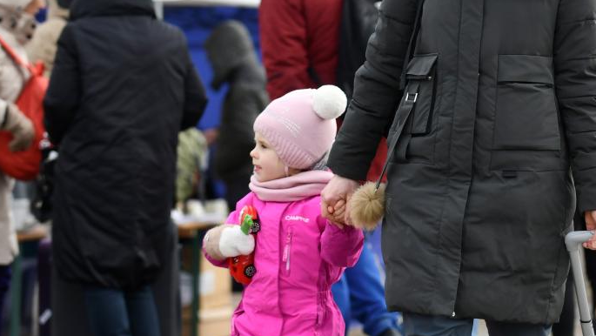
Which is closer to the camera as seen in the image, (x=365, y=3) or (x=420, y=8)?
(x=420, y=8)

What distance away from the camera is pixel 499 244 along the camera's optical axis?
10.1 meters

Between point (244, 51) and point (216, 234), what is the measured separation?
1088cm

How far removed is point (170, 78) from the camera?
641 inches

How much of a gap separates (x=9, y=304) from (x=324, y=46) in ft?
21.9

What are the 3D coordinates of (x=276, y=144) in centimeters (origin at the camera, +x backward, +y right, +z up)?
(-1131, -6, 7)

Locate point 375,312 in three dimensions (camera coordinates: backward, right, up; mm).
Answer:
(-16615, 331, -619)

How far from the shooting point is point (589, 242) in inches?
395

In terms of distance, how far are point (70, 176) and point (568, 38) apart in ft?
19.2

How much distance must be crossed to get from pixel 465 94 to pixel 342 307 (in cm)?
656

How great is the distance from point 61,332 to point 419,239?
6321mm

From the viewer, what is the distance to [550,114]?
1023 centimetres

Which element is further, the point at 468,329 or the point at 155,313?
the point at 155,313

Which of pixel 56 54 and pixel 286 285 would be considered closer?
pixel 286 285

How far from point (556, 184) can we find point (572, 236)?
340 millimetres

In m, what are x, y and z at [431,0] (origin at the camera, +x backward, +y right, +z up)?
(-10.43, 0.36, 0.45)

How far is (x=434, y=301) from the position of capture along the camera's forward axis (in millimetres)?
10106

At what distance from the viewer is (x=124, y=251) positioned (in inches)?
625

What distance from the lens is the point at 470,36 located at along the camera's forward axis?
1021cm

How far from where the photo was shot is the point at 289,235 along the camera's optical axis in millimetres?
11184

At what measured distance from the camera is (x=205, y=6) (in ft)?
92.7
